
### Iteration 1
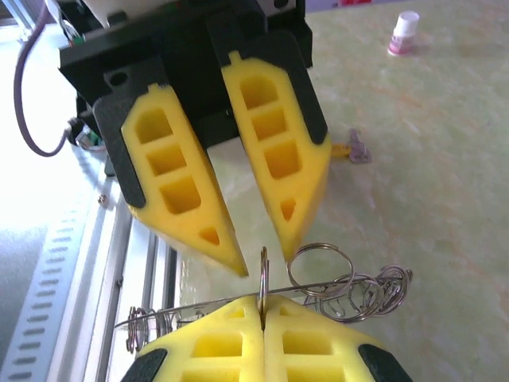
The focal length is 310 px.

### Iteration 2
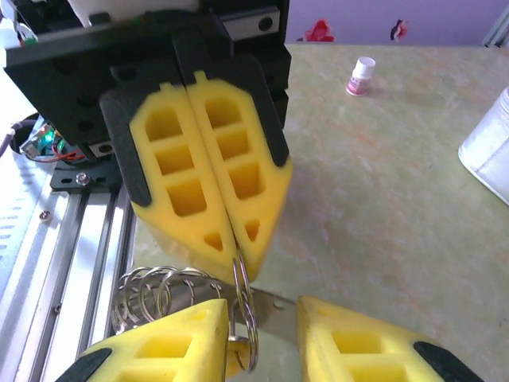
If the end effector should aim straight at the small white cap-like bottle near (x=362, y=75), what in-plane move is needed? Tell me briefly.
Roughly 15.2 cm right and 3.8 cm up.

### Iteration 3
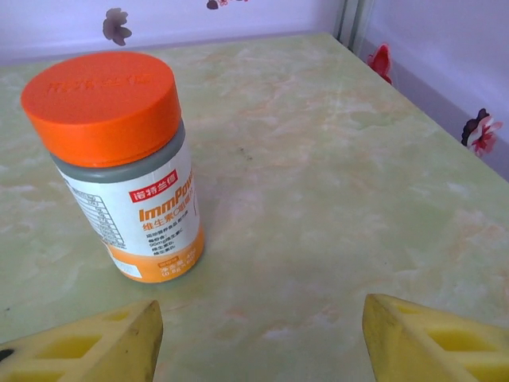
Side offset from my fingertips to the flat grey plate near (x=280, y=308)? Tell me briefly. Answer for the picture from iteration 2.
Roughly 1.9 cm right for the flat grey plate near (x=280, y=308).
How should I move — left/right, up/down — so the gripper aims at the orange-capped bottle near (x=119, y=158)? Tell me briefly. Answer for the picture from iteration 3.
4.8 cm left and 3.8 cm up.
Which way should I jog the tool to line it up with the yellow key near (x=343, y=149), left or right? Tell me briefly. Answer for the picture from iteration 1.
Right, I think.
